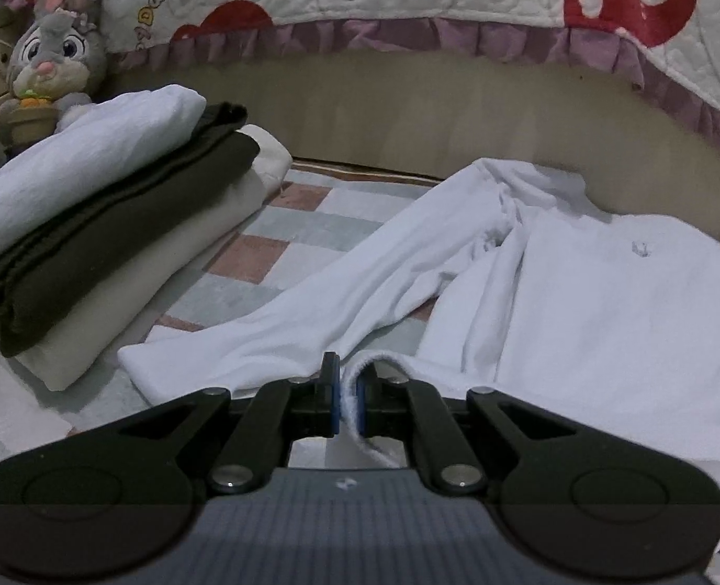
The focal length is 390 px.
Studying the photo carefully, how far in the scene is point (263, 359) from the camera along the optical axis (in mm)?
250

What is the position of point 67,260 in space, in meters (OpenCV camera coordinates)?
(-0.193, -0.019, 0.207)

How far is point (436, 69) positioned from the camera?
16.16 inches

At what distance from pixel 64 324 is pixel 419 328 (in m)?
0.268

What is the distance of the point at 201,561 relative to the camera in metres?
0.041

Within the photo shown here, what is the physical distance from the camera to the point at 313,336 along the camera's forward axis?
27.1cm

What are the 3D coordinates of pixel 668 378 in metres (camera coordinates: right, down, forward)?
(0.252, 0.072, 0.242)

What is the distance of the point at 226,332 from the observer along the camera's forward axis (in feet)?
0.909

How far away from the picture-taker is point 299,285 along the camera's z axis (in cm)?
33.8

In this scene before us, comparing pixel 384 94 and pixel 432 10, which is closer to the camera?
pixel 432 10

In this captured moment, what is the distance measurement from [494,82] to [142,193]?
39.3 centimetres

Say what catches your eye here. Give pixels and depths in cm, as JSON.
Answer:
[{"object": "white long-sleeved shirt", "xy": [601, 304], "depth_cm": 29.1}]

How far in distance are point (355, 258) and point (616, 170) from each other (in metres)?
0.352

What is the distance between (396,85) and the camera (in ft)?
1.448

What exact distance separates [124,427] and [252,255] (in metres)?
0.319

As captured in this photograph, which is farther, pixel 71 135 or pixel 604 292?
pixel 604 292

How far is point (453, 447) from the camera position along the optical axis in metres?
0.072

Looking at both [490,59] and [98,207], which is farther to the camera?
[490,59]
